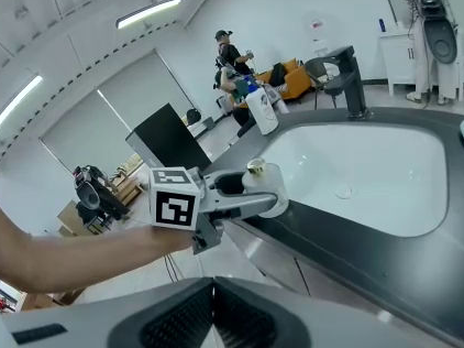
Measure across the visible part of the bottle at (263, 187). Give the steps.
Physical span ≈ 5.7 cm
Opposite edges: (250, 192), (283, 181)
Span in pixels = sqrt((283 - 250)^2 + (192 - 181)^2) = 35 px
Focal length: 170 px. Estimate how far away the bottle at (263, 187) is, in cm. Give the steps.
Distance from the camera = focal length * physical span / span in pixels = 170 * 5.7 / 35 = 27.7 cm
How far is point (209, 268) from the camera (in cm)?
118.3
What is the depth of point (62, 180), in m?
2.934
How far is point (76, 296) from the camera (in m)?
1.844
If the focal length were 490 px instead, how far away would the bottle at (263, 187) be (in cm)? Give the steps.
Distance from the camera = focal length * physical span / span in pixels = 490 * 5.7 / 35 = 79.8 cm
